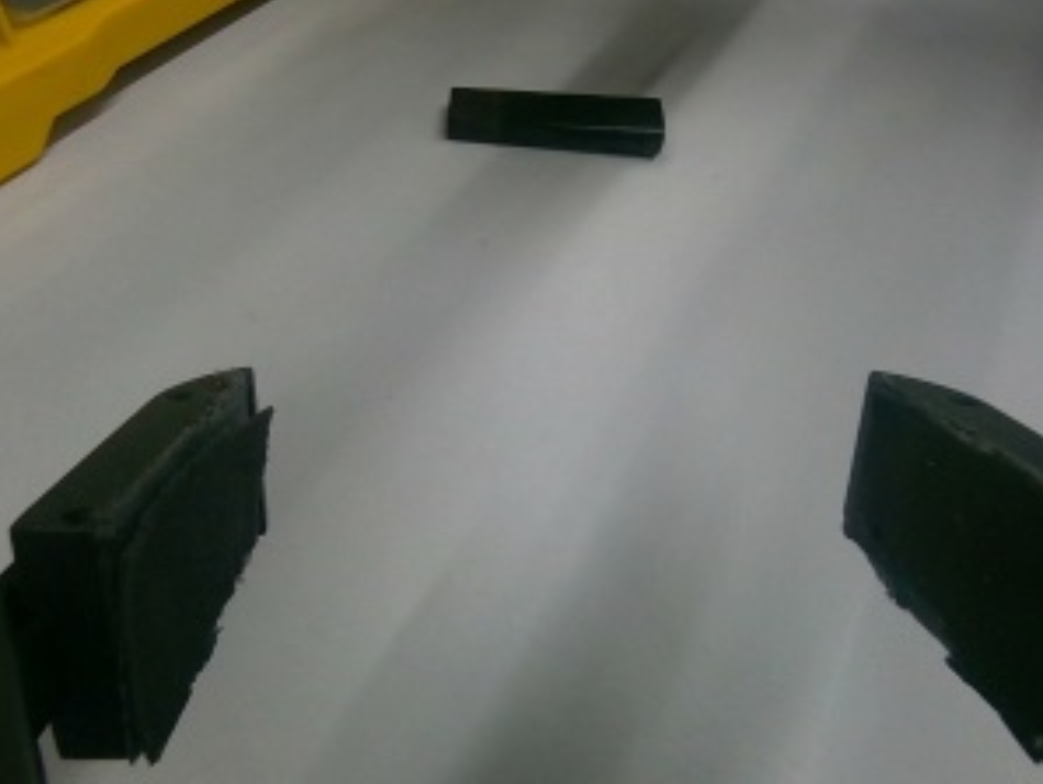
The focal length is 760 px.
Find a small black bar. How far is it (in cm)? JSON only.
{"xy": [502, 117], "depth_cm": 21.3}
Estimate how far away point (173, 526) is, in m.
0.074
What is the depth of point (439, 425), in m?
0.165
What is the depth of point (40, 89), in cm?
19.1
